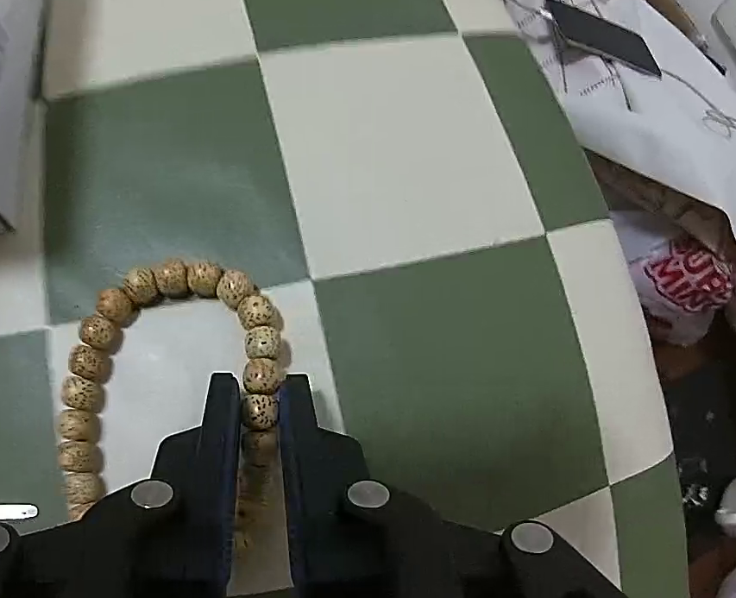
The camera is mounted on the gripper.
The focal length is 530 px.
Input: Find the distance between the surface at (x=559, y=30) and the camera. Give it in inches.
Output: Roughly 19.7 in from the viewpoint.
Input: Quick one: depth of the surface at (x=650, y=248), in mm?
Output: Roughly 526 mm.
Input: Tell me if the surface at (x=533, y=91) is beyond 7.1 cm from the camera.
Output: yes
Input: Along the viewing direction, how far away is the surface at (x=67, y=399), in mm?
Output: I'd estimate 122 mm.
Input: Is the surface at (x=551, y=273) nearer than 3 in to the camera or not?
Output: no
